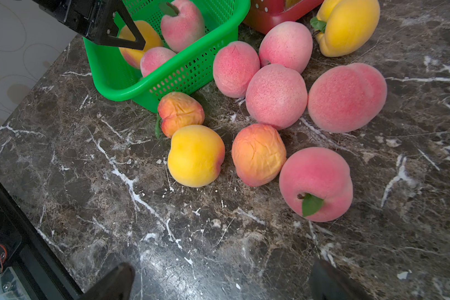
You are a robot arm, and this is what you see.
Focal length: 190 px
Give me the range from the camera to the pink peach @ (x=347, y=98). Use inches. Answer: Around 8.1 in.
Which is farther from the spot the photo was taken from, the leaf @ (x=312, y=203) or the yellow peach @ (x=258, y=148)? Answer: That would be the yellow peach.
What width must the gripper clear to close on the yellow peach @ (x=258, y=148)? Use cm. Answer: Roughly 6.2 cm.
